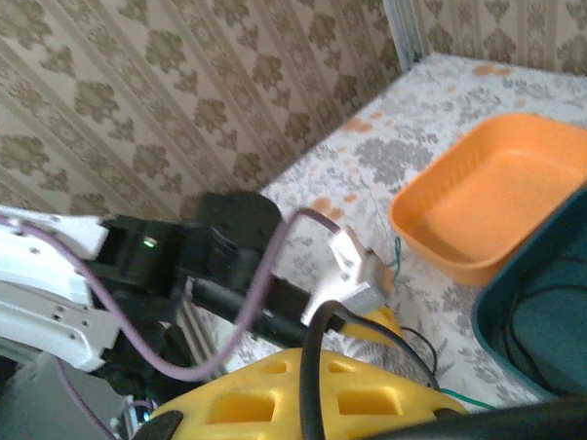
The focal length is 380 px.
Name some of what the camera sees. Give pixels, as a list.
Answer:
- black cable [311,381]

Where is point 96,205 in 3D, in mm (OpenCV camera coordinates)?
(-358, -26, 695)

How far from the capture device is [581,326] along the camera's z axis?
0.37 meters

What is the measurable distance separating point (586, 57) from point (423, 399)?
72.6cm

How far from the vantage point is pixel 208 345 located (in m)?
0.57

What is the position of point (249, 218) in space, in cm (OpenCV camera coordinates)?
(-3.3, -0.1, 28.6)

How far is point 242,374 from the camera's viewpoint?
76 mm

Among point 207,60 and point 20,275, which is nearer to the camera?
point 20,275

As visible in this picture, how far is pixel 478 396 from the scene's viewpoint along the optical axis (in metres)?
0.37

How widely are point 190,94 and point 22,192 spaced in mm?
320

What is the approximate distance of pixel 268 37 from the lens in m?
0.71

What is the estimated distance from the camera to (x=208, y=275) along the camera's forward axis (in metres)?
0.30

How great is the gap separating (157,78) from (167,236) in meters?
0.43

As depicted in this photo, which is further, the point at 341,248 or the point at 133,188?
the point at 133,188

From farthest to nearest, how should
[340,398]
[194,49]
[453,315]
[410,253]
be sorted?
[194,49] > [410,253] > [453,315] > [340,398]

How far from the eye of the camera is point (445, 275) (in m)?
0.47

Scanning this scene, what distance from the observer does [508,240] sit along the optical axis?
0.46 metres

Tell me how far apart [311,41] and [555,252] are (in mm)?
581
